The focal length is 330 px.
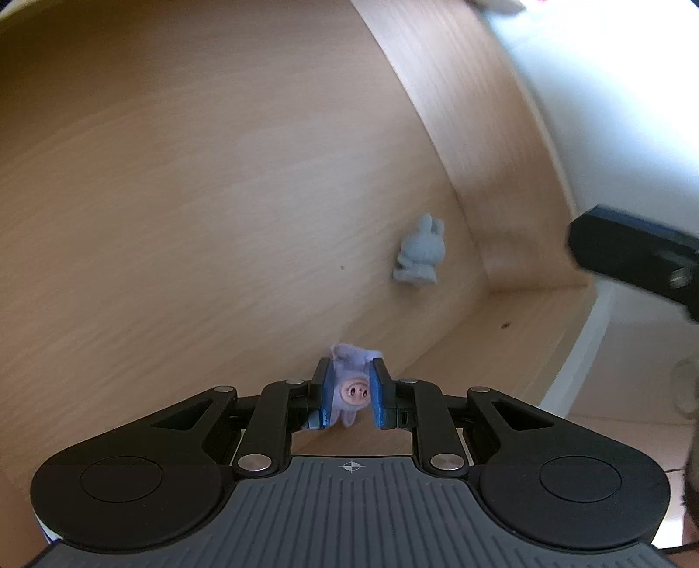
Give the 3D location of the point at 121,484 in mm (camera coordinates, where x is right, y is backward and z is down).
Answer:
(-46, -44, 38)

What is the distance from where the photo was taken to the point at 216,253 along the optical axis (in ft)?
0.52

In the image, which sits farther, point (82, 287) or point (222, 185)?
point (222, 185)

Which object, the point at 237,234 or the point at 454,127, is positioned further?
the point at 454,127

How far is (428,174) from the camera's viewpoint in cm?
23.2

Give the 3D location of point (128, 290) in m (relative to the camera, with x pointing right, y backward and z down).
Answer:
(-0.111, -0.133, -0.001)

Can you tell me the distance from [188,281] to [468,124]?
0.22 meters

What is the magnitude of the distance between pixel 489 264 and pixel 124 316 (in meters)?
0.26

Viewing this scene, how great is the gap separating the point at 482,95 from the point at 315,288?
17.9 centimetres

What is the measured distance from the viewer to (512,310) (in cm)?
22.3

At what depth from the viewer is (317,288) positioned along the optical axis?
0.19 m

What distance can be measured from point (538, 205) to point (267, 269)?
19.5 centimetres

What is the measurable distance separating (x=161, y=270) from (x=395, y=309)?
145 mm

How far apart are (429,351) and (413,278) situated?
0.189 ft

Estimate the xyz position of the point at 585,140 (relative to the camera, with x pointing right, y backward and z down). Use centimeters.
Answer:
(18.4, -18.5, -12.0)

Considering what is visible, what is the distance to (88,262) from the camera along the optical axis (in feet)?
0.40

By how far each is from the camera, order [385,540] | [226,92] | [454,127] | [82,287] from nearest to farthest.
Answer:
[385,540] < [82,287] < [226,92] < [454,127]

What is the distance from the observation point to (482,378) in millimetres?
175

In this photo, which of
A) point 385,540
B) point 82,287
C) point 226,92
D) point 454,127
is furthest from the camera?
point 454,127

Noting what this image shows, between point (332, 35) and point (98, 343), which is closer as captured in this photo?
point (98, 343)

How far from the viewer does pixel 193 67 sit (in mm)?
143

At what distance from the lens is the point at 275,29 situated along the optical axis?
16.9 cm

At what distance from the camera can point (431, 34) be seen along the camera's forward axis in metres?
0.17
